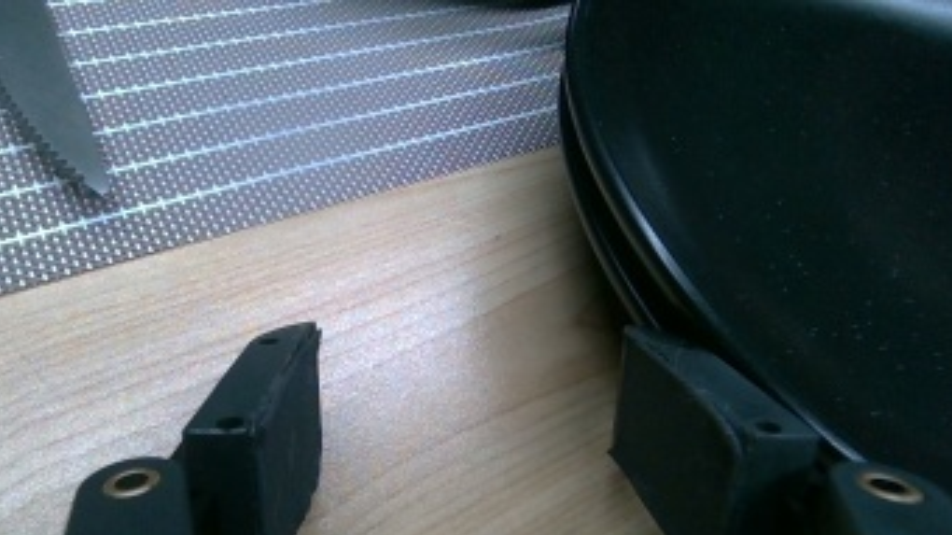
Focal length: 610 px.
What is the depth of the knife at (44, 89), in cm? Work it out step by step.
Actual size ≈ 1.5 cm
Edges: (10, 107), (70, 77)
Size in pixels = √((70 - 10)² + (107 - 77)²) = 67 px
Depth = focal length × actual size / size in pixels = 610 × 1.5 / 67 = 13.7 cm
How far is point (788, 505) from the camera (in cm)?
6.6
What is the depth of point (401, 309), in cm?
12.8
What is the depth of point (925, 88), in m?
0.175
